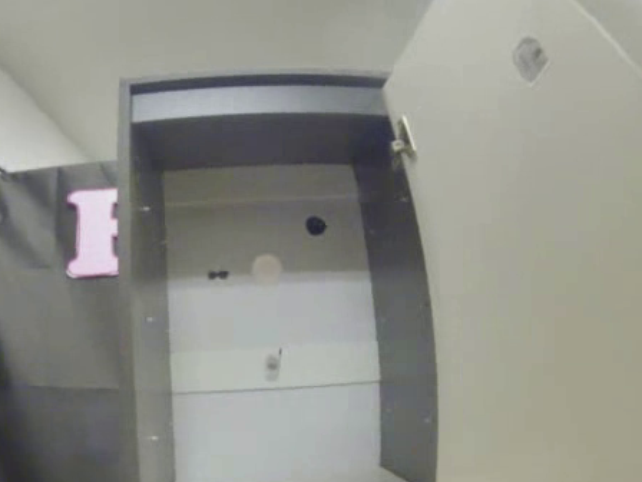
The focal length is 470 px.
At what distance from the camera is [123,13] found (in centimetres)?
208.6

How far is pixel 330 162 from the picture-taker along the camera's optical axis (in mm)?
937

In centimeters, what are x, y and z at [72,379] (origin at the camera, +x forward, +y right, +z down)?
(98.0, -62.1, 39.0)

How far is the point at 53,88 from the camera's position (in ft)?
8.156

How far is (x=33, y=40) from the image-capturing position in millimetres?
2049

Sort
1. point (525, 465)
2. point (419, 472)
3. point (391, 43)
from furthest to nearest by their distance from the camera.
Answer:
1. point (391, 43)
2. point (419, 472)
3. point (525, 465)

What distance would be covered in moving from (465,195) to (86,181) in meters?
1.266

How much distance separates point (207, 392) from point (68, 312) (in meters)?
0.623

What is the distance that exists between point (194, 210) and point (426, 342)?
1.681 feet

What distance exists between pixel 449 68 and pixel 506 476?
1.530 ft

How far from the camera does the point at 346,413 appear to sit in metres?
0.771

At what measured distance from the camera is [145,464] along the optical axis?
0.432 meters

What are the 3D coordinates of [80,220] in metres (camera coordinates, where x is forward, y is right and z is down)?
(1.273, -0.723, -0.097)

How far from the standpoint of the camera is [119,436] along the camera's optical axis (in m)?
0.935

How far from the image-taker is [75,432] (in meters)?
0.907

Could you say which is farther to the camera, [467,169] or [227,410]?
[227,410]

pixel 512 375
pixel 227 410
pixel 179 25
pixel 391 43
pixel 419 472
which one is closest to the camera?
pixel 512 375

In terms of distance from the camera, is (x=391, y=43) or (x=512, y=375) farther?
(x=391, y=43)

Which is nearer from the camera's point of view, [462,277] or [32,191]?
[462,277]

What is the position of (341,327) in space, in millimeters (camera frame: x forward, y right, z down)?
(827, 41, 175)

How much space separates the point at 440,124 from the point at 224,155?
1.431ft

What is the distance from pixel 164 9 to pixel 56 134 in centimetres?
126.8

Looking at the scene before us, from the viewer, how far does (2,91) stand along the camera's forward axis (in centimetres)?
206.6
